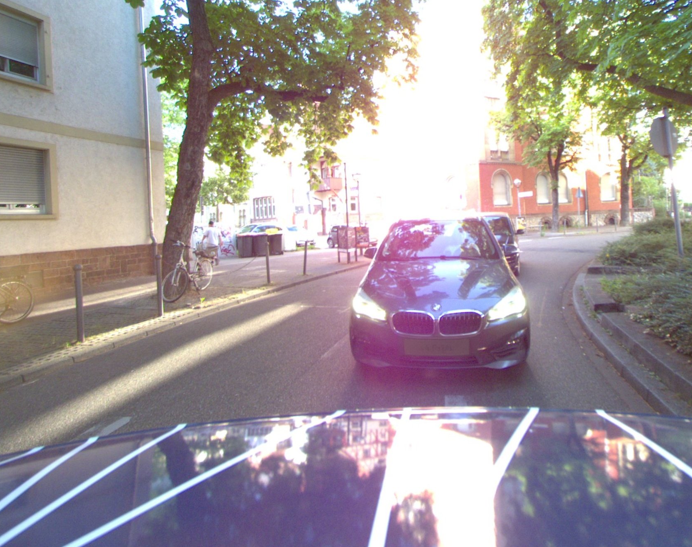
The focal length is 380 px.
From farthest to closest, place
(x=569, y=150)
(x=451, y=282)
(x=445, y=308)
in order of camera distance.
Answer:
(x=569, y=150)
(x=451, y=282)
(x=445, y=308)

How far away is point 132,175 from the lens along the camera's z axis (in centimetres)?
1153

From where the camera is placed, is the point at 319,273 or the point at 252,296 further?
the point at 319,273

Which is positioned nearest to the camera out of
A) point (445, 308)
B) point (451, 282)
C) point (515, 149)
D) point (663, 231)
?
point (445, 308)

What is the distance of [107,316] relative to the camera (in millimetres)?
7994

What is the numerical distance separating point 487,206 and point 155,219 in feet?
67.5

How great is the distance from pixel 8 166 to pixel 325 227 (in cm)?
3558

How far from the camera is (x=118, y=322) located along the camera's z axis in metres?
7.50

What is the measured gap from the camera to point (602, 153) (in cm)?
2752

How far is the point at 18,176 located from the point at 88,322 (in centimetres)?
455

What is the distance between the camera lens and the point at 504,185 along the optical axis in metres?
25.8

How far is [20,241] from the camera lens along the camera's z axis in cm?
959

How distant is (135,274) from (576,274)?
12.1m

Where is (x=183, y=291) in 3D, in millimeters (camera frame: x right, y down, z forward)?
(-2996, 302, 7994)

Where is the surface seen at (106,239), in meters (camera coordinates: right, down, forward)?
(-6.17, -1.00, 11.19)

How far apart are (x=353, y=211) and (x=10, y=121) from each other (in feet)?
114

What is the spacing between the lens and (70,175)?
10.3 meters

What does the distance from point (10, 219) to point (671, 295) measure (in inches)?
488

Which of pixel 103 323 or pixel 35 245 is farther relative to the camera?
pixel 35 245

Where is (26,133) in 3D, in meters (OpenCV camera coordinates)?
(-7.01, -3.21, 9.43)

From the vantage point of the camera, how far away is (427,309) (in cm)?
333

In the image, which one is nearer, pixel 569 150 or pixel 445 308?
pixel 445 308

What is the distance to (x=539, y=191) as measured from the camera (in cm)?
2715
